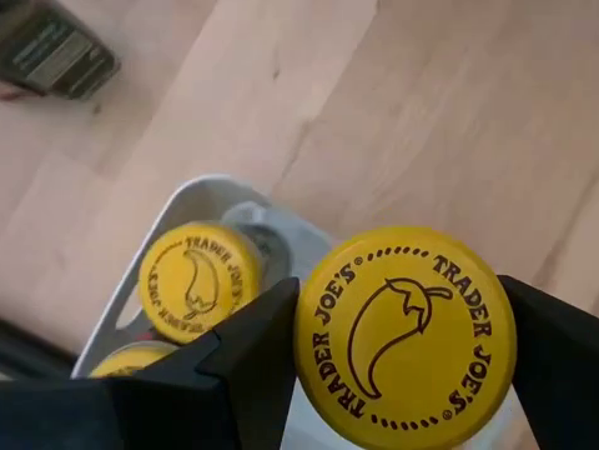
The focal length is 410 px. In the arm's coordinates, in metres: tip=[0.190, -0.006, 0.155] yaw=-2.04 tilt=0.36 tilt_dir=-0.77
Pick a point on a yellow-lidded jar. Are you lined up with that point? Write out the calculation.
Yellow-lidded jar: pixel (404, 338)
Spot straight below the gripper: (392, 300)
Gap right in the picture ≈ -0.003 m
Gap up in the picture ≈ -0.003 m
Picture right, in the arm's axes = (cos(yaw), sin(yaw)) = (cos(-2.04), sin(-2.04)) = (-0.452, -0.892)
Picture up, in the arm's axes = (-sin(yaw), cos(yaw)) = (0.892, -0.452)
Move = gap right × picture right + gap up × picture up = -0.003 × (-0.452, -0.892) + (-0.003) × (0.892, -0.452) = (-0.001, 0.004) m
Target = tip + move = (0.190, -0.006) + (-0.001, 0.004) = (0.189, -0.002) m
Distance to move = √((-0.001)² + 0.004²) = 0.004 m
Lined up (within 0.02 m)? 0.004 < 0.02, so yes
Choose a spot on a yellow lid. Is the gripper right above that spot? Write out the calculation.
Yellow lid: pixel (326, 374)
Spot straight below the gripper: (392, 300)
Gap right in the picture ≈ -0.019 m
Gap up in the picture ≈ -0.009 m
Picture right, in the arm's axes = (cos(yaw), sin(yaw)) = (cos(-2.04), sin(-2.04)) = (-0.452, -0.892)
Picture up, in the arm's axes = (-sin(yaw), cos(yaw)) = (0.892, -0.452)
Move = gap right × picture right + gap up × picture up = -0.019 × (-0.452, -0.892) + (-0.009) × (0.892, -0.452) = (0.001, 0.021) m
Target = tip + move = (0.190, -0.006) + (0.001, 0.021) = (0.191, 0.015) m
Distance to move = √(0.001² + 0.021²) = 0.021 m
Lined up (within 0.02 m)? 0.021 ≥ 0.02, so no
